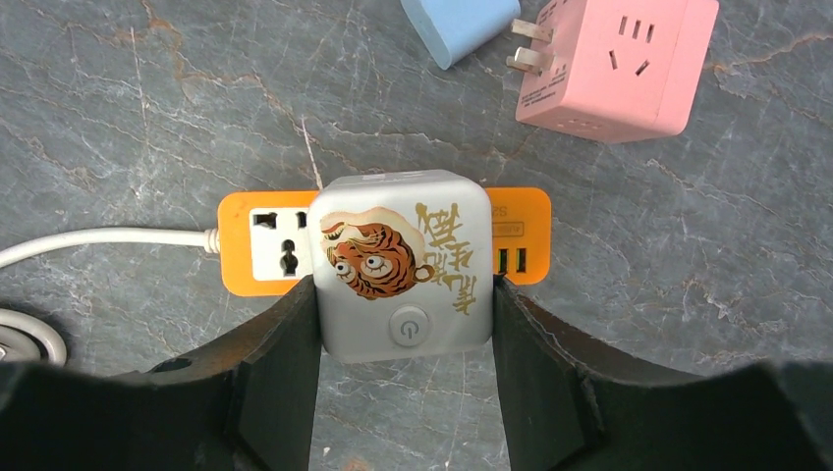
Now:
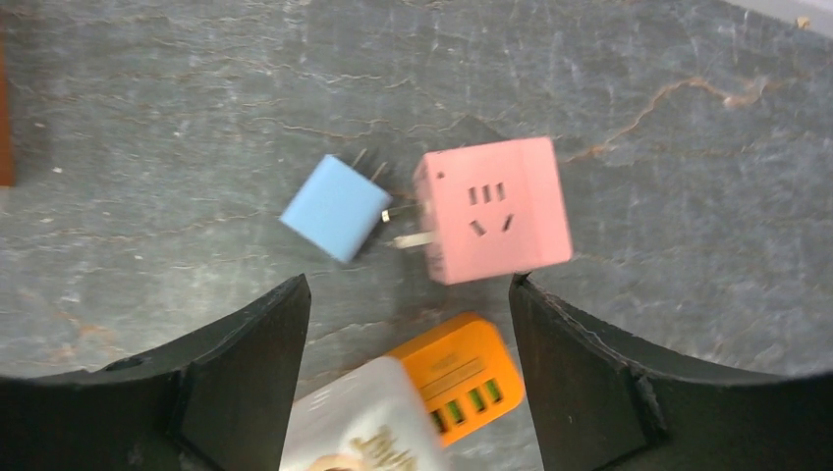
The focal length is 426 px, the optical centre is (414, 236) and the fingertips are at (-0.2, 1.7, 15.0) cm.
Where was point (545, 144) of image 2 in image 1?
[713, 3]
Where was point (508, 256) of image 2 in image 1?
[628, 101]
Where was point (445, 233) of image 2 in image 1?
[579, 51]
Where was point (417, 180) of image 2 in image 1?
[553, 7]
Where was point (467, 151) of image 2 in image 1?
out of view
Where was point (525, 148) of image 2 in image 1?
out of view
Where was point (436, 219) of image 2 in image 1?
[576, 32]
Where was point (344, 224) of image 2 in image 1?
[470, 15]
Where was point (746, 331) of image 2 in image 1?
[764, 297]
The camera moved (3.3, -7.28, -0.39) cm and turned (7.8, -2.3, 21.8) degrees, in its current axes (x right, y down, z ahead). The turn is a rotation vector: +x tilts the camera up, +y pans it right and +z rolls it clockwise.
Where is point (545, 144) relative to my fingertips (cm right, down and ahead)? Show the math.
Match in image 1: (713, 3)
Lens distortion: small
With the camera's turn undone = (713, 3) rotated by (-7.8, 2.3, -21.8) degrees = (621, -22)
Shift in y = -22 - 144 = -166 px
Pixels from centre = -22 - 236 = -258 px
Depth = (focal length × move down - pixels from centre × move ahead) / shift = (426 × (-7.28) - (-258) × (-0.39)) / (-166) = (-3101.28 - 100.62) / (-166) = -3201.9 / (-166) = 19.3 cm
Right of the camera = (x - centre x) × depth / focal length = (545 - 414) × 19.3 / 426 = 5.9 cm
Down from the camera = (y - centre y) × depth / focal length = (144 - 236) × 19.3 / 426 = -4.2 cm
Offset = (right, down, depth) - fingertips = (5.9, -4.2, 19.3) - (-0.2, 1.7, 15.0) = (6.1, -5.9, 4.3) cm
If I closed now, would that point be between the fingertips? no
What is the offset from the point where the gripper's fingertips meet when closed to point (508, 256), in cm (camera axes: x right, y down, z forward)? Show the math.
Match in image 1: (628, 101)
Lens distortion: small
With the camera's turn undone = (628, 101) rotated by (-7.8, 2.3, -21.8) degrees = (586, 89)
Shift in y = 89 - 256 = -167 px
Pixels from centre = 89 - 236 = -147 px
Depth = (focal length × move down - pixels from centre × move ahead) / shift = (426 × (-7.28) - (-147) × (-0.39)) / (-167) = (-3101.28 - 57.33) / (-167) = -3158.61 / (-167) = 18.9 cm
Right of the camera = (x - centre x) × depth / focal length = (508 - 414) × 18.9 / 426 = 4.2 cm
Down from the camera = (y - centre y) × depth / focal length = (256 - 236) × 18.9 / 426 = 0.9 cm
Offset = (right, down, depth) - fingertips = (4.2, 0.9, 18.9) - (-0.2, 1.7, 15.0) = (4.4, -0.8, 3.9) cm
If I closed now, would that point be between the fingertips? no
